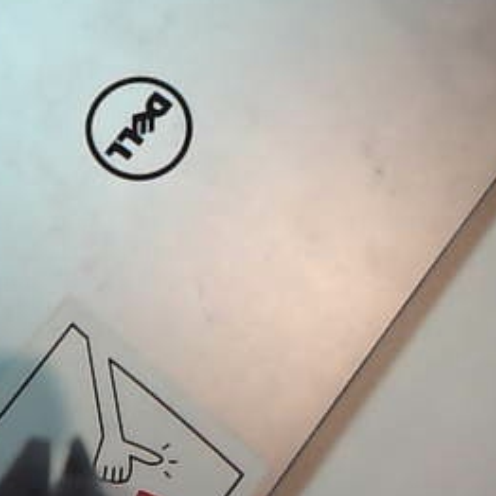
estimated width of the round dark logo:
4.0 centimeters
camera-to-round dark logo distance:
32.1 centimeters
